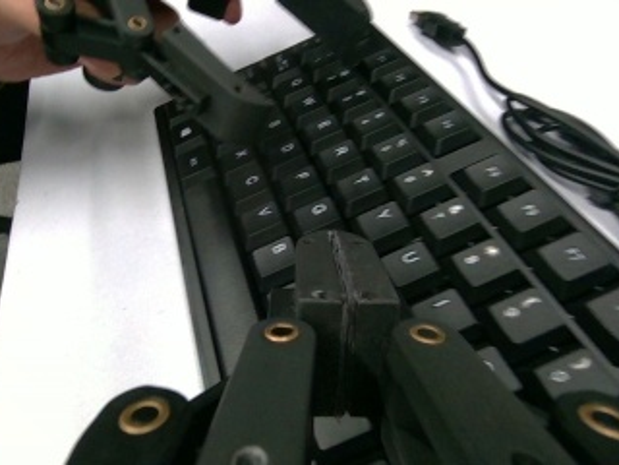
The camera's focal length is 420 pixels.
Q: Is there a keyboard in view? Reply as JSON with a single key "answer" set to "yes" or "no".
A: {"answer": "yes"}
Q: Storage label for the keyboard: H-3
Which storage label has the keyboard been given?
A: H-3
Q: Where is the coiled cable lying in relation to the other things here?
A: The coiled black cable is lying next to the keyboard.
Q: How far from the camera would you say the spot at x=416, y=105 is? Round it. Answer in a sentence.
A: The camera is separated from the spot at x=416, y=105 by 17 centimeters.
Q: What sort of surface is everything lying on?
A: A white tabletop
